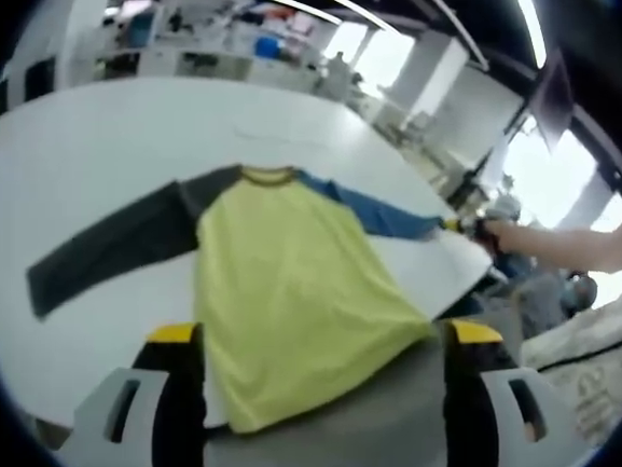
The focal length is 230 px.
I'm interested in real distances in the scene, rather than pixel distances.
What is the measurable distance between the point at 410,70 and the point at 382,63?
2.853 feet

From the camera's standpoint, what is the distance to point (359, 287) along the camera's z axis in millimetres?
350

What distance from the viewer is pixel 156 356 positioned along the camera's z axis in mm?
73

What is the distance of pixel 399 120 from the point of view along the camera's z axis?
136.72 inches

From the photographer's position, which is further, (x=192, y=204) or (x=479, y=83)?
(x=479, y=83)

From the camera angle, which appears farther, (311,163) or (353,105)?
(353,105)

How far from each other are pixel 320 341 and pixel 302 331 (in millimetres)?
27

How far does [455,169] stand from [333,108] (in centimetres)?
170.9

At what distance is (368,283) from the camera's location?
1.182 ft

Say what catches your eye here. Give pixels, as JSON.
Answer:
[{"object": "white tabletop", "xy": [98, 138]}]

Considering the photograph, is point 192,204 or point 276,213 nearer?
point 192,204

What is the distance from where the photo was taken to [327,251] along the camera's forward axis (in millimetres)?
382

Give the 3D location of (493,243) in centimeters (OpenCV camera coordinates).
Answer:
(40.6, 2.4, 39.5)

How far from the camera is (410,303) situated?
33.8cm

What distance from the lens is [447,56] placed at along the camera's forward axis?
2662mm

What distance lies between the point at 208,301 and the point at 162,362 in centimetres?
18.7

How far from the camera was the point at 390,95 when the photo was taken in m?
3.852

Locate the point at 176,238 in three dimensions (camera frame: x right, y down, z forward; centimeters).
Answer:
(-19.2, 0.8, 28.7)
